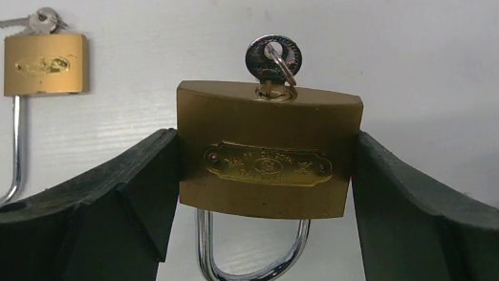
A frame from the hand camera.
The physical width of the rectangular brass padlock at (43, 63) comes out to 5.8 centimetres.
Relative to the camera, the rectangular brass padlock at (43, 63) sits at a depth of 27.5 centimetres.
